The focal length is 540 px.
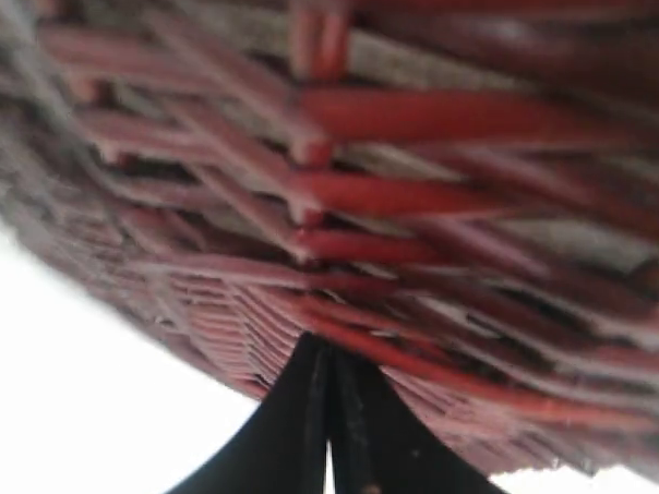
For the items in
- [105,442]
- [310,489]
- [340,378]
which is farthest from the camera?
[105,442]

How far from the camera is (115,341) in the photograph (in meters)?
0.312

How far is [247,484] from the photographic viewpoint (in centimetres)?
6.5

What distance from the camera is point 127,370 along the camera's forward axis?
1.001 feet

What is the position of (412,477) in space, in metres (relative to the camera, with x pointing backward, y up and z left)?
(-0.068, -0.028, -0.010)

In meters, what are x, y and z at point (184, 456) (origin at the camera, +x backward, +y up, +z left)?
(-0.285, -0.108, 0.075)

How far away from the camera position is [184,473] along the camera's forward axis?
0.922 feet

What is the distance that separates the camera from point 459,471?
0.226 ft

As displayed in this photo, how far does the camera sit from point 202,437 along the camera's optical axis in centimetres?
29.0

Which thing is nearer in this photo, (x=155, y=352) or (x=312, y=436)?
(x=312, y=436)

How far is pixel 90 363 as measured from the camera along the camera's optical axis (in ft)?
1.002

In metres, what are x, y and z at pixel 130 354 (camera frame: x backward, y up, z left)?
(-0.309, -0.061, 0.113)

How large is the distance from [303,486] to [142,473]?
249 mm

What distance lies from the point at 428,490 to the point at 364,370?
35 millimetres

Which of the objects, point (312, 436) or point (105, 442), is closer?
point (312, 436)

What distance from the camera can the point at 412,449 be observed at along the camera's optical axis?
7.5cm

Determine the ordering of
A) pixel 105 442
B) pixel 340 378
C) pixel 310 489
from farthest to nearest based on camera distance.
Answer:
pixel 105 442 > pixel 340 378 > pixel 310 489

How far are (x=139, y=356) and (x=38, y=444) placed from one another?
63 millimetres

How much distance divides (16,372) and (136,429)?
2.99 inches

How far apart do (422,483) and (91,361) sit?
0.927ft

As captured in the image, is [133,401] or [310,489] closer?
[310,489]

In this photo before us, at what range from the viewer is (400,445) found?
0.076 meters

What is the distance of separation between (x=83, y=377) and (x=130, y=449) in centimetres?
4.9
